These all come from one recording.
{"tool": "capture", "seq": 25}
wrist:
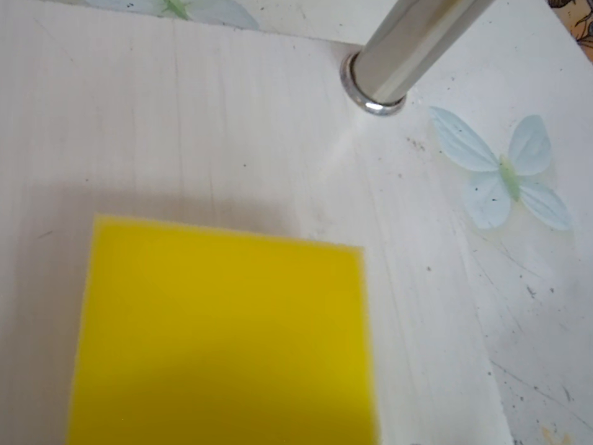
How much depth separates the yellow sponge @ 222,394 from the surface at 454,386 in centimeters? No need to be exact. About 7 cm
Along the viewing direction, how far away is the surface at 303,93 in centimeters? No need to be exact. About 17 cm
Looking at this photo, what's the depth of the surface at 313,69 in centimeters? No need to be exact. About 18 cm
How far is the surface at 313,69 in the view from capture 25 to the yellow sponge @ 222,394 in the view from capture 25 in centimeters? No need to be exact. About 13 cm
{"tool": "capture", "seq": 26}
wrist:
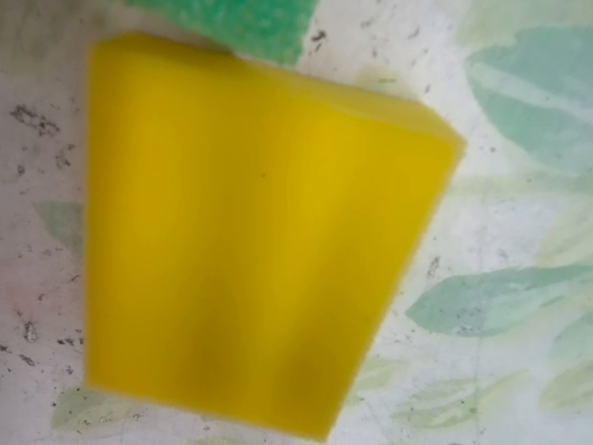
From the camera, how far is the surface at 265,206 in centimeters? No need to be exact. About 9 cm
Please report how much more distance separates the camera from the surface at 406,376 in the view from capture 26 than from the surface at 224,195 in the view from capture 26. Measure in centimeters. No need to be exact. About 6 cm
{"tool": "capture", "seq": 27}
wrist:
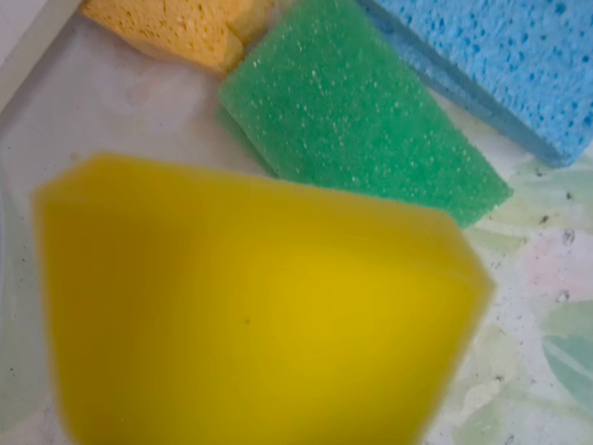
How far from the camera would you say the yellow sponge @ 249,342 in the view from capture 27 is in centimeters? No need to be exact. About 7 cm
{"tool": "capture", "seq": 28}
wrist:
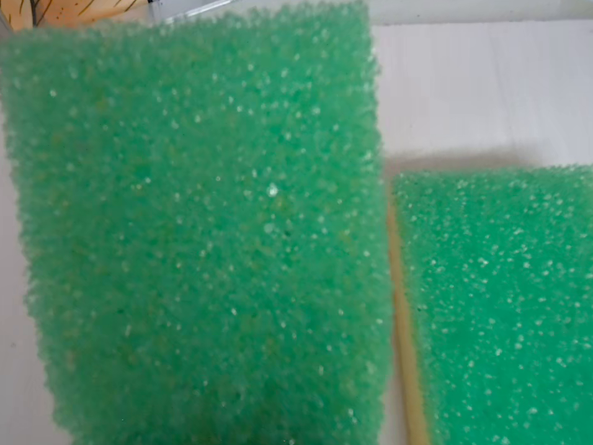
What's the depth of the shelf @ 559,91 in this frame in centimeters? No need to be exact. About 20 cm
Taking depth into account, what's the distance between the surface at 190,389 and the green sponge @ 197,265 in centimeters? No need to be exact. About 2 cm
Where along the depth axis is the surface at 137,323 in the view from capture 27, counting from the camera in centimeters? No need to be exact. About 7 cm
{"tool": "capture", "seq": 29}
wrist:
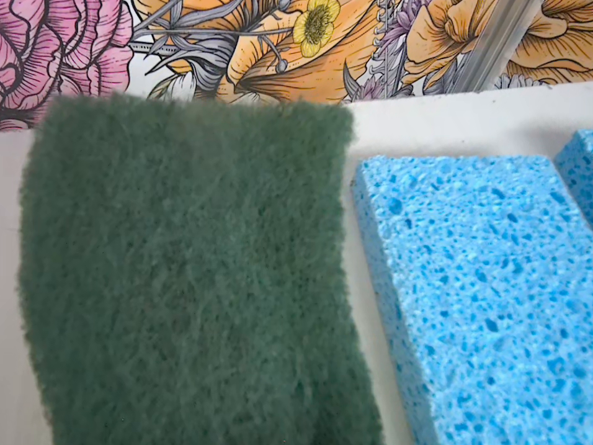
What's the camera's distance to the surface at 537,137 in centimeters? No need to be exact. About 21 cm
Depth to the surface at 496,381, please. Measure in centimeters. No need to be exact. About 12 cm
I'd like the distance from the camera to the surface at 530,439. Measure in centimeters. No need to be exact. About 11 cm
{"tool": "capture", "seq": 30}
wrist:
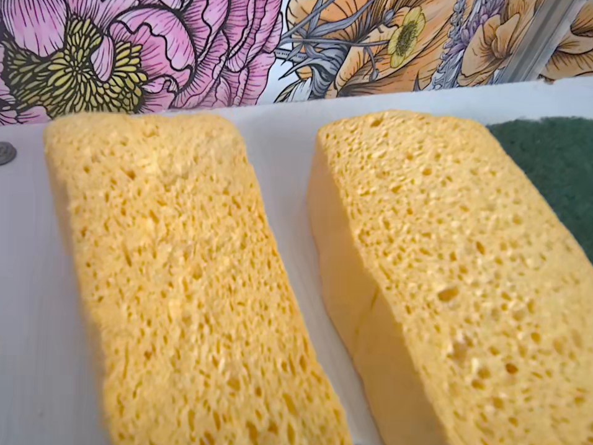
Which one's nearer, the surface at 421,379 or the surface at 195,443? The surface at 195,443
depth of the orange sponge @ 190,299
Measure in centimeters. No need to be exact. About 9 cm
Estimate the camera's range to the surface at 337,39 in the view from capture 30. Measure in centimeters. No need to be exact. About 44 cm
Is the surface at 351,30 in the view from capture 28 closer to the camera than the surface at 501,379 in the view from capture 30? Yes
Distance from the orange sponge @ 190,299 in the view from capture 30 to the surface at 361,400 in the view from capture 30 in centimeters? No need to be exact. About 6 cm
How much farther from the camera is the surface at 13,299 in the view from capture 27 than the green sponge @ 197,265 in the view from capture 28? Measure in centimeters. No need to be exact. 20 cm
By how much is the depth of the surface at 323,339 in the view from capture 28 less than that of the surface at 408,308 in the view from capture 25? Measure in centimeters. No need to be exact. 8 cm
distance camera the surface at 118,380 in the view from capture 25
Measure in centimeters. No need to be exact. About 8 cm
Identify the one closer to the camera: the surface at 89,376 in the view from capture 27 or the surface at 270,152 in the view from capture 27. The surface at 89,376 in the view from capture 27
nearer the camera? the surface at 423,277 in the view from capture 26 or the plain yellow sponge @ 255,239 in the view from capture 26 The plain yellow sponge @ 255,239 in the view from capture 26
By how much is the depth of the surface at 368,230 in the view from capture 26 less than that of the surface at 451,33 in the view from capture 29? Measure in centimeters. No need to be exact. 53 cm
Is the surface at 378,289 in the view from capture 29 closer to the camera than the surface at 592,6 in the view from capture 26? No
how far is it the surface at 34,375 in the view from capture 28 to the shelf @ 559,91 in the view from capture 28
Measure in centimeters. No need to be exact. About 23 cm
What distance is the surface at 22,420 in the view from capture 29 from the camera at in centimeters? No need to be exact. About 10 cm
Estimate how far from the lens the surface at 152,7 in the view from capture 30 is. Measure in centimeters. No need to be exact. About 29 cm
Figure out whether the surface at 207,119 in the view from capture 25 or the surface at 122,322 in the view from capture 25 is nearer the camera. The surface at 122,322 in the view from capture 25
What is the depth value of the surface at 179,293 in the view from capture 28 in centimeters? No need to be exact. About 7 cm
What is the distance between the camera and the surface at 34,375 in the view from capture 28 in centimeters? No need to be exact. About 14 cm
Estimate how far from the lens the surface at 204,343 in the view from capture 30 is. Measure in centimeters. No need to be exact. About 9 cm
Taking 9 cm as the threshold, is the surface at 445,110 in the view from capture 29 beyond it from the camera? Yes
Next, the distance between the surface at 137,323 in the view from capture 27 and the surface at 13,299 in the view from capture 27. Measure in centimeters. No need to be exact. About 27 cm
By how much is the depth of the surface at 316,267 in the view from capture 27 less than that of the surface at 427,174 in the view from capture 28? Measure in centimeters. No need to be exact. 9 cm
